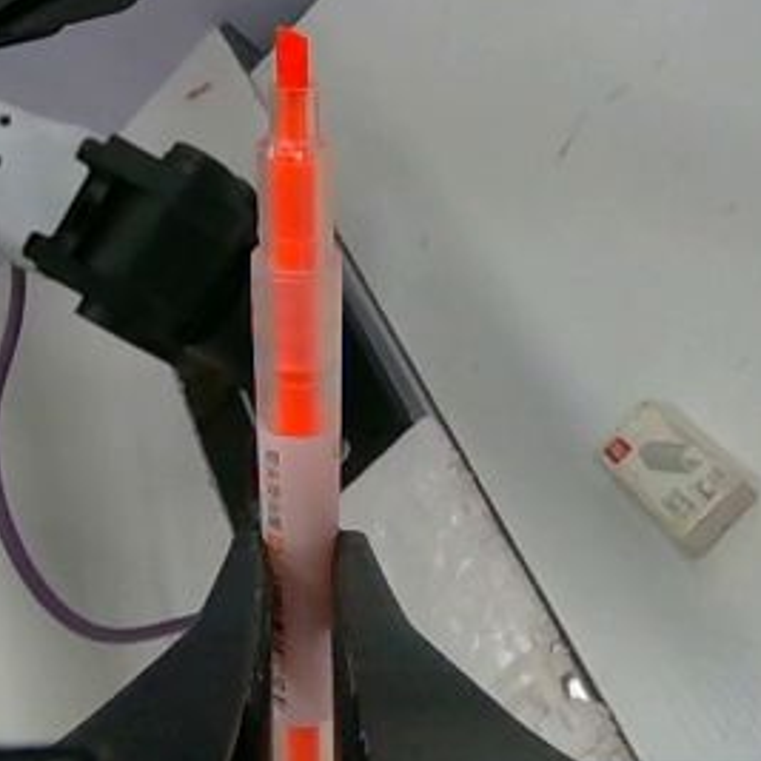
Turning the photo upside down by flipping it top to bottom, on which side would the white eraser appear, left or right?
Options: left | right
right
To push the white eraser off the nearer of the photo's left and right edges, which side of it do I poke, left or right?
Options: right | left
left
